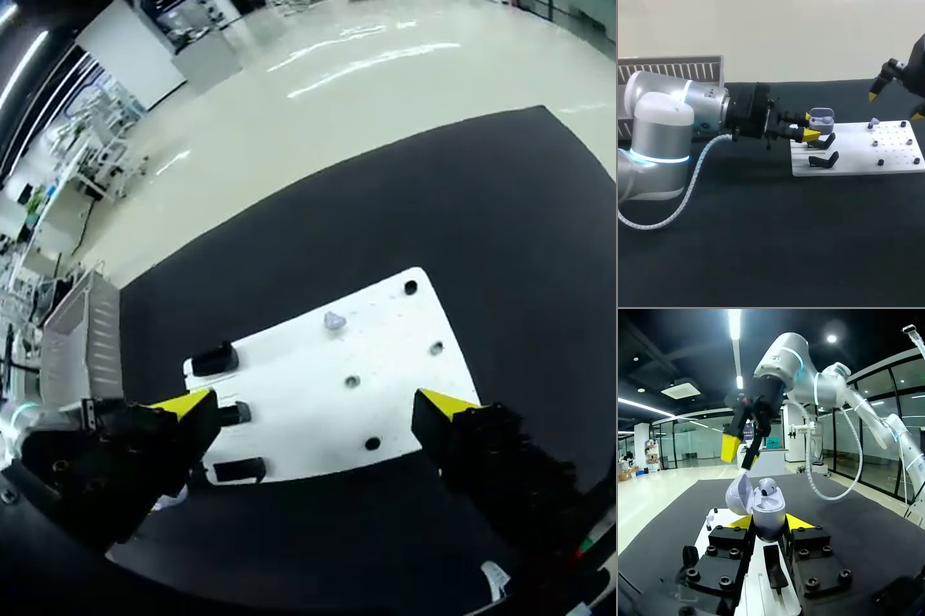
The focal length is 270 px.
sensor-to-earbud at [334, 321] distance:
23 cm
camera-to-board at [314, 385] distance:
25 cm
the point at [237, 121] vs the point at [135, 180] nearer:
the point at [237, 121]
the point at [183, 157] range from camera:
207 cm
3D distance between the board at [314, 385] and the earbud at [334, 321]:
7 cm
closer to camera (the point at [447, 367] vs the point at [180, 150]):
the point at [447, 367]
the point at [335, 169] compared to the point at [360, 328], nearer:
the point at [360, 328]
